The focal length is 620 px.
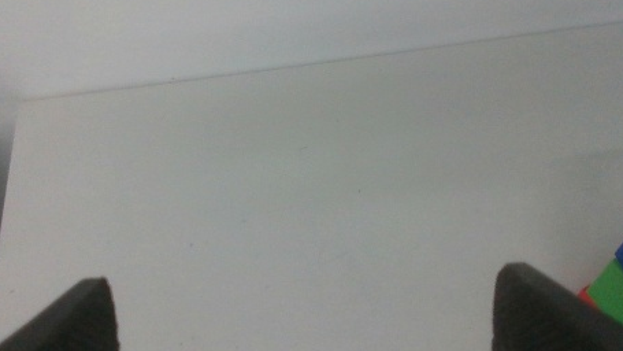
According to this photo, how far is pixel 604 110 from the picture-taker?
64.1 cm

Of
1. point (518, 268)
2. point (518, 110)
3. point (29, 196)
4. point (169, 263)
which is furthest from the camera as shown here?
point (518, 110)

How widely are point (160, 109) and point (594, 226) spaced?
44.4cm

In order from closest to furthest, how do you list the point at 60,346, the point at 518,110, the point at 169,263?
the point at 60,346 → the point at 169,263 → the point at 518,110

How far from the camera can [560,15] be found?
2.297ft

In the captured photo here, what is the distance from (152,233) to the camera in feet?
1.88

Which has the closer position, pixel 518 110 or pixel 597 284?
pixel 597 284

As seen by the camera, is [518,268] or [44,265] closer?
[518,268]

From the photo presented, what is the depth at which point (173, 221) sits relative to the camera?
22.83 inches

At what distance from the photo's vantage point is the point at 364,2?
0.64 meters

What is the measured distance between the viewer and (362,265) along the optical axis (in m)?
0.54

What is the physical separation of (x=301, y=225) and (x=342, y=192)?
0.05m

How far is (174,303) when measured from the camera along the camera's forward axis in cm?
52.9

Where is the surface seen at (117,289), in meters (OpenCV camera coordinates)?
(-0.169, 0.100, 0.539)

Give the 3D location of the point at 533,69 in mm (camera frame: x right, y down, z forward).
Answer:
(241, -116, 681)

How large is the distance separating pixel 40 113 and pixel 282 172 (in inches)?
11.09

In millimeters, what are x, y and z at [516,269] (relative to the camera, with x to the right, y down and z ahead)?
(37, 17, 114)

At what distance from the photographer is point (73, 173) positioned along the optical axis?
2.030 ft

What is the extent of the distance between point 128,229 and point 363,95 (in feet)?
0.92

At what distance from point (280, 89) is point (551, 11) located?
312 mm

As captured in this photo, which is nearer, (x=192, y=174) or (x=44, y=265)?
(x=44, y=265)

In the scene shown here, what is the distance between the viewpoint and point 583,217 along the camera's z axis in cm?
56.5

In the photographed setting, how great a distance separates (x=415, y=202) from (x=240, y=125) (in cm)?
20.1
